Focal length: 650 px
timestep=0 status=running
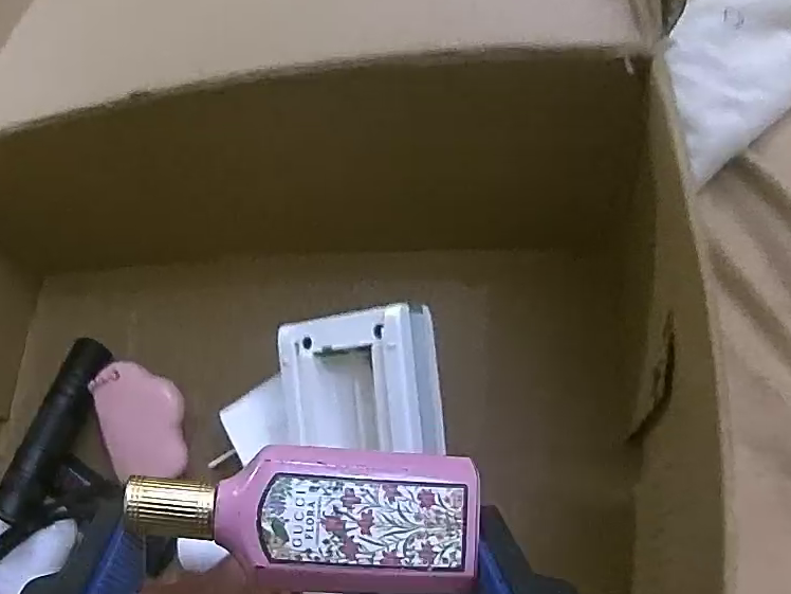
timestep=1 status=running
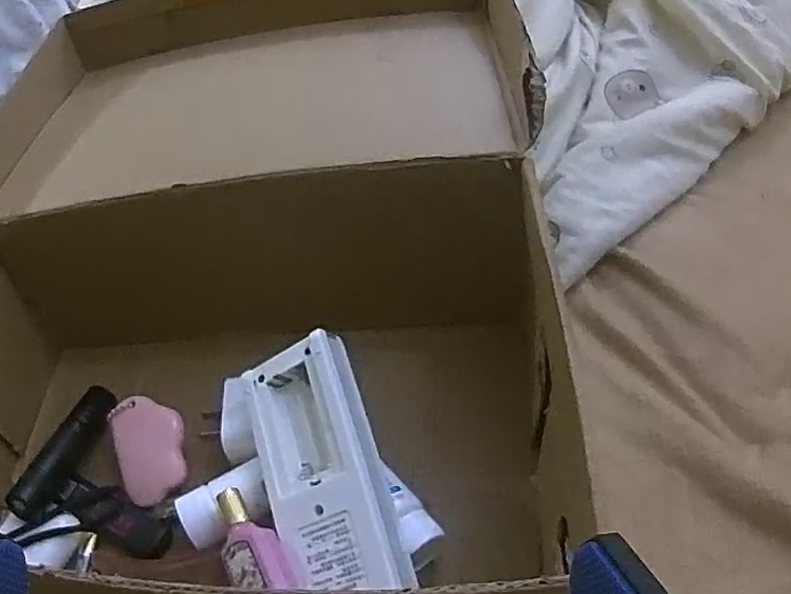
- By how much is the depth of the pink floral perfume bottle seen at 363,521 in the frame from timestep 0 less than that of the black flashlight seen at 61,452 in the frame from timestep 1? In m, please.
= 0.200
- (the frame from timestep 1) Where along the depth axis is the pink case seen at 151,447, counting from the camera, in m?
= 0.309
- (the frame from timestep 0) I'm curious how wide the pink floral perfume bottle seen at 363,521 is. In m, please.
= 0.025
